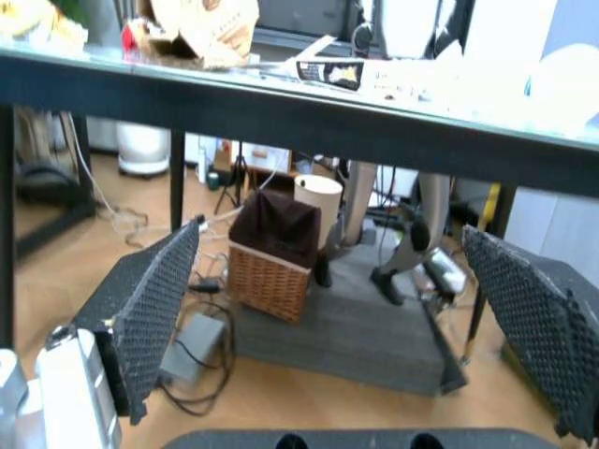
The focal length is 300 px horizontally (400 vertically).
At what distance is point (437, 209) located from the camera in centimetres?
108.9

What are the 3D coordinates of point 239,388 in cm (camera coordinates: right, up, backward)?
(-19.8, -41.1, -102.1)

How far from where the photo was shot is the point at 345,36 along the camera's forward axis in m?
2.322

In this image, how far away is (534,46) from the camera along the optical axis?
2.291 meters

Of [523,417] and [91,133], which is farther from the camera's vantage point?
[91,133]

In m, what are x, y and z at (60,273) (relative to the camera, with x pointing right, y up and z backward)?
(-1.093, -0.162, -1.378)

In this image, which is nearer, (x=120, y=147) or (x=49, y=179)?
(x=49, y=179)

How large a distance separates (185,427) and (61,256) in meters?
1.072

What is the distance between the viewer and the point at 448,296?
138.5cm

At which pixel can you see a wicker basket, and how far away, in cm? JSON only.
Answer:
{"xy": [270, 260], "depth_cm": 107.1}

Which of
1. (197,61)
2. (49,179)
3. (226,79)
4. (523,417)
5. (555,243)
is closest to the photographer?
(226,79)

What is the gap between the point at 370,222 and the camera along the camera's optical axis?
6.018 ft

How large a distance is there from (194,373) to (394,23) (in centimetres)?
111.4

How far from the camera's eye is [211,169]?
254.1cm

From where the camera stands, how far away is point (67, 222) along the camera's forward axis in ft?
5.383

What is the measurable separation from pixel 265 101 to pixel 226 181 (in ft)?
7.528

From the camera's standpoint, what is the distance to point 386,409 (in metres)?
1.030

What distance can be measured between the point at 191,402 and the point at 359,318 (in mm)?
650
